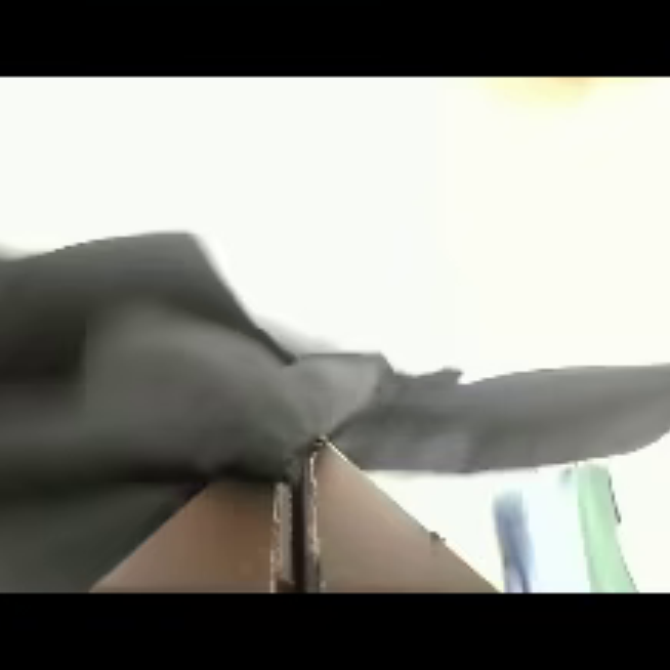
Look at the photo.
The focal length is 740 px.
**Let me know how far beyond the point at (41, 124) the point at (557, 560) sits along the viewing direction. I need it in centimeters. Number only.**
45.2

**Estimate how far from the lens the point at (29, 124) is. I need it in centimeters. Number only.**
49.6

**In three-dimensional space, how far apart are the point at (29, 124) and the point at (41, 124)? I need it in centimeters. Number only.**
0.9

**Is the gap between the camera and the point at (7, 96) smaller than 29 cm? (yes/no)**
No.

